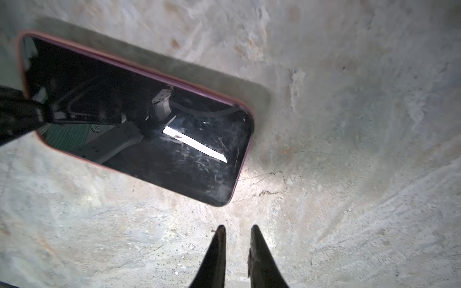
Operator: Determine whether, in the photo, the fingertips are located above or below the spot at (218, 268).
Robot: Above.
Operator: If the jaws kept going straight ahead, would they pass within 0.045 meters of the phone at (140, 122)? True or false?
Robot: False.
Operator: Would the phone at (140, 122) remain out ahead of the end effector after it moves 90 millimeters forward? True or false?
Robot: False.
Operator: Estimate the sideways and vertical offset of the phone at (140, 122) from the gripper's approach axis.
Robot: Left: 0.061 meters, then up: 0.051 meters.
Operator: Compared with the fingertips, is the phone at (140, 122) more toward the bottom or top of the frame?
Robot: Top.
